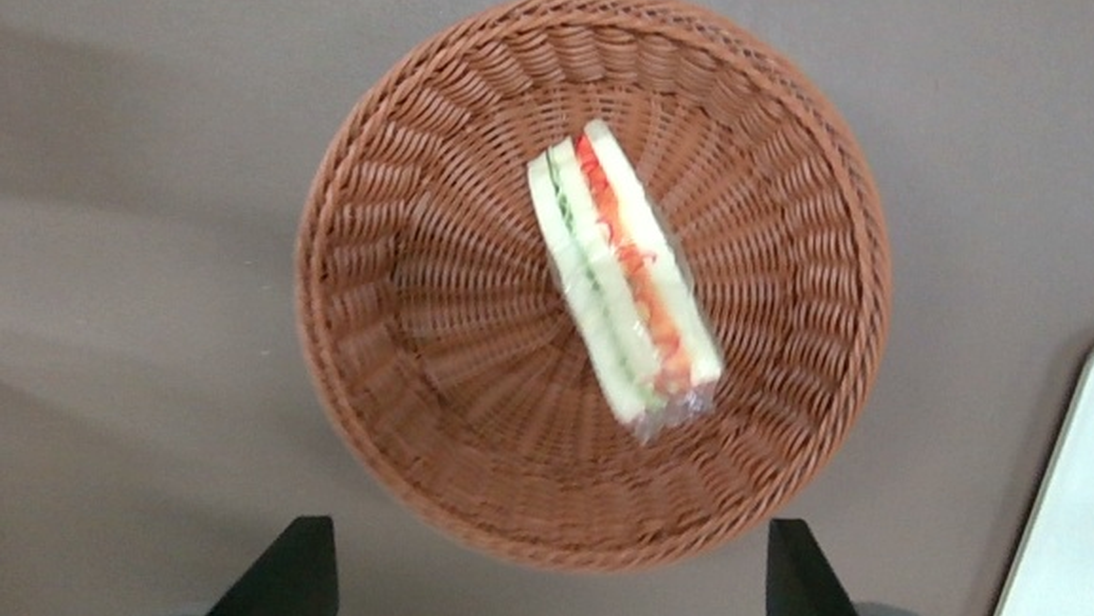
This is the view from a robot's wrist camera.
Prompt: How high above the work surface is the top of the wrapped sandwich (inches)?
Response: Roughly 5.2 inches

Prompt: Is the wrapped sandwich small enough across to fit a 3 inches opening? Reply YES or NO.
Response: YES

